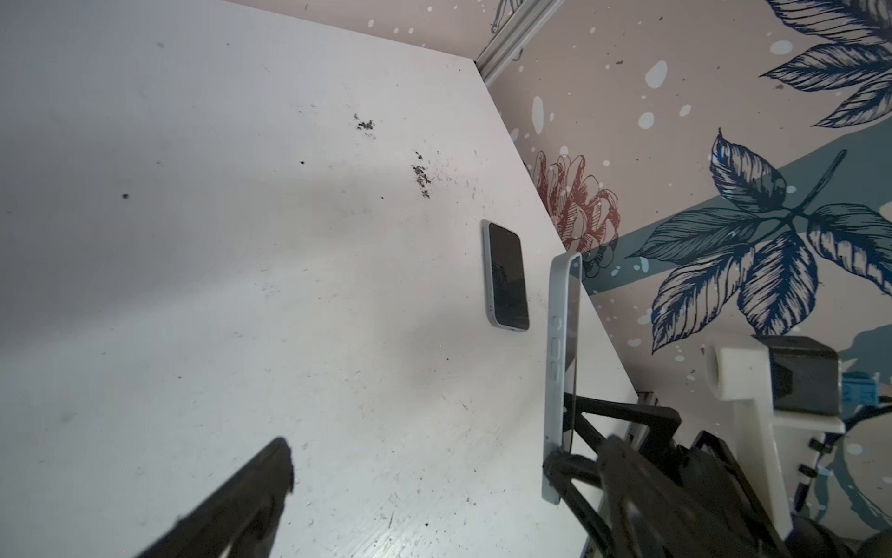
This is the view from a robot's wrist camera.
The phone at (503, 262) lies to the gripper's right.
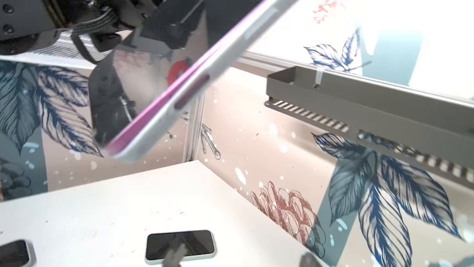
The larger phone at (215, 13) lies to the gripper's left.
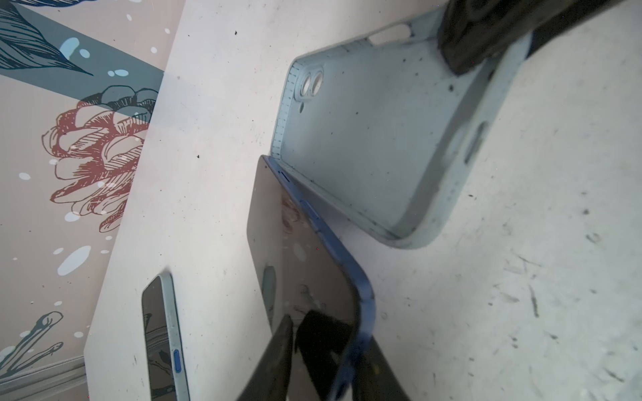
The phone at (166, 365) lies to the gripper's left.
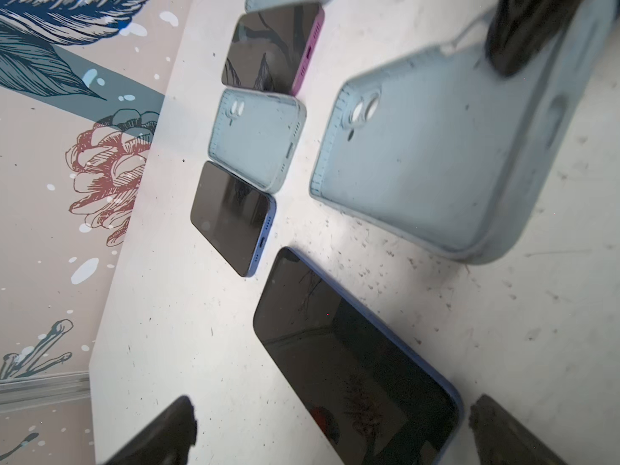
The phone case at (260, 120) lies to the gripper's left.
